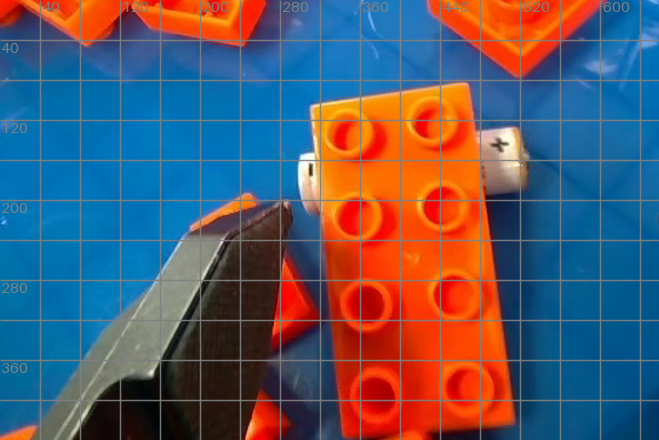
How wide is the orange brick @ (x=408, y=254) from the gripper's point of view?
30 mm
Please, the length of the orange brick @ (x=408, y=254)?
62 mm
